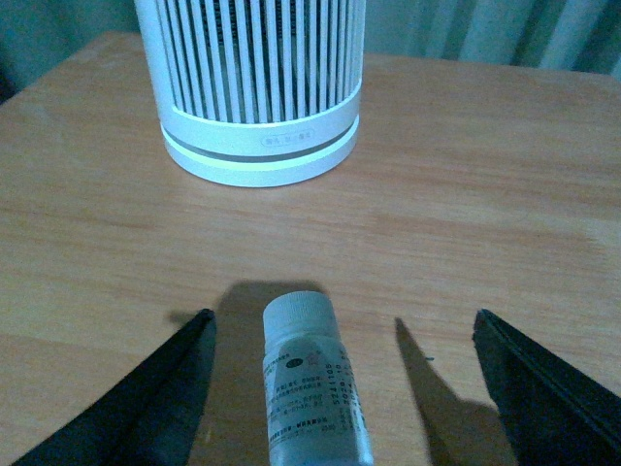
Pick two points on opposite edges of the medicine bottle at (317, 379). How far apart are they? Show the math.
Physical size ≈ 2.9 cm
Endpoints: (264, 383), (354, 377)
Size in the image = √((354 - 264)² + (383 - 377)²) = 90 px
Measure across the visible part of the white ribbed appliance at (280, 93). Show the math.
Physical size ≈ 11.7 cm
Endpoints: (154, 93), (360, 93)
Size in the image = 360 - 154 = 206 px
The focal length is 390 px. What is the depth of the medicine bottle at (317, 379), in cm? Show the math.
Depth = focal length · physical size / size in the image = 390 · 2.9 / 90 = 12.6 cm
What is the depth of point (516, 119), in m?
0.289
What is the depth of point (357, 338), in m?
0.158
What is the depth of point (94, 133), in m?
0.260
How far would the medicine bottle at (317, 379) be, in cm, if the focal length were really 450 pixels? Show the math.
Depth = focal length · physical size / size in the image = 450 · 2.9 / 90 = 14.5 cm
